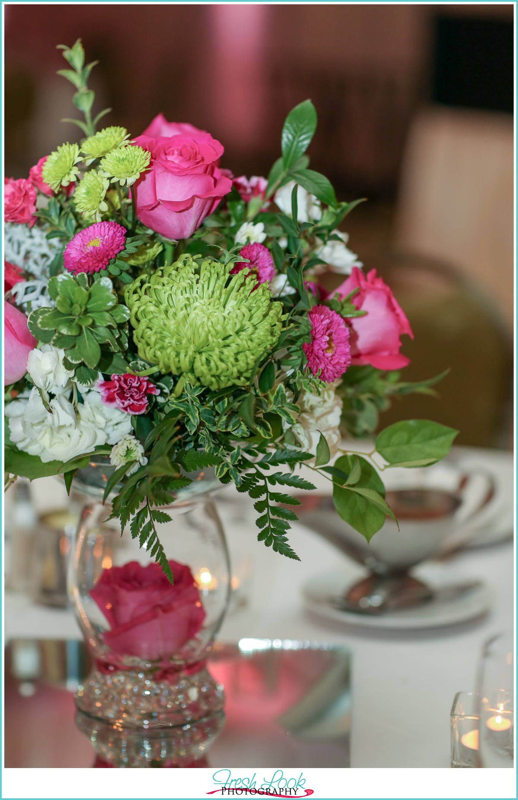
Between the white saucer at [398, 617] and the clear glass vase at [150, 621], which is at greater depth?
white saucer
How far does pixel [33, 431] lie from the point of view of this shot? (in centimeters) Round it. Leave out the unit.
78
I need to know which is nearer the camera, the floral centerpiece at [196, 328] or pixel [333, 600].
floral centerpiece at [196, 328]
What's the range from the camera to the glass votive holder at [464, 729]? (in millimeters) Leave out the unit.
836
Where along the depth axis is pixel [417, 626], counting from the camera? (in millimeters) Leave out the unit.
1064
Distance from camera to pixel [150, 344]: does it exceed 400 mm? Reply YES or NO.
YES
